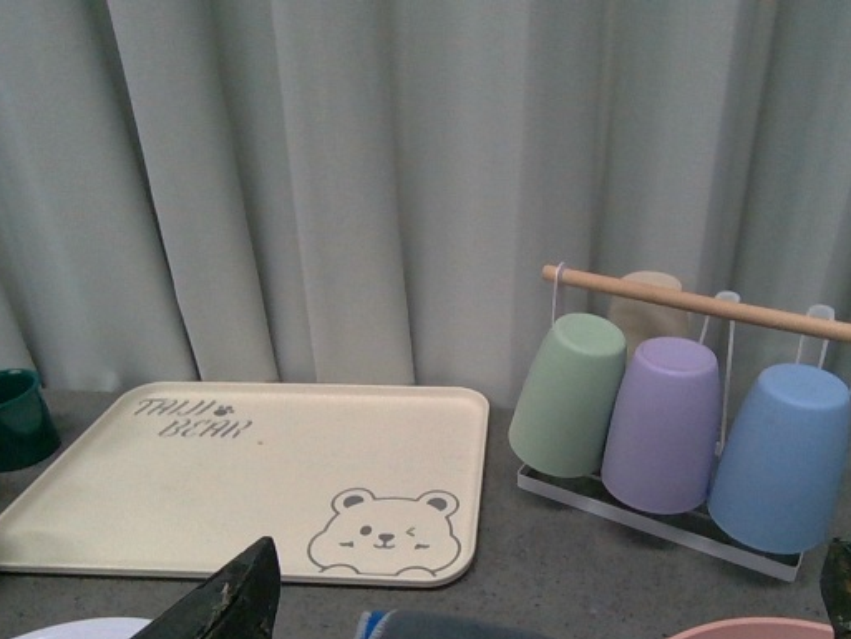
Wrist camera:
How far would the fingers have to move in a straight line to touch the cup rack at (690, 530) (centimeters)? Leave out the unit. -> 43.1
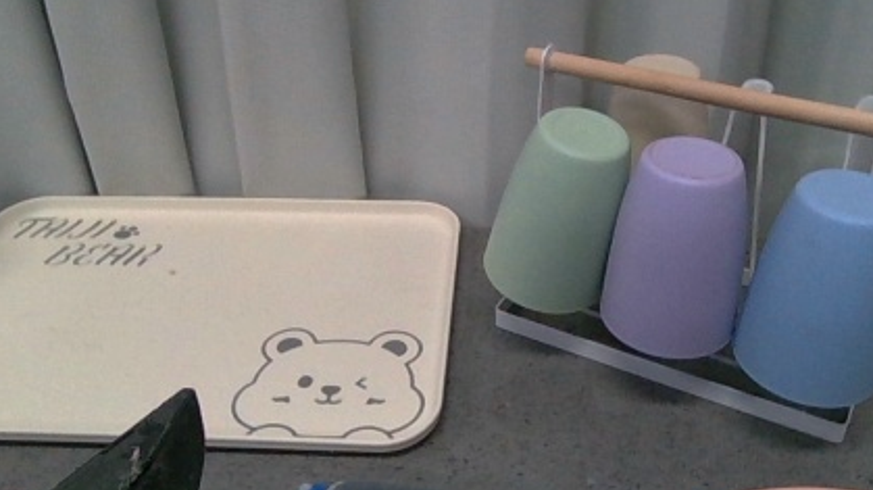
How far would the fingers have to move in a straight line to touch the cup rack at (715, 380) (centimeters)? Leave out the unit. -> 43.0
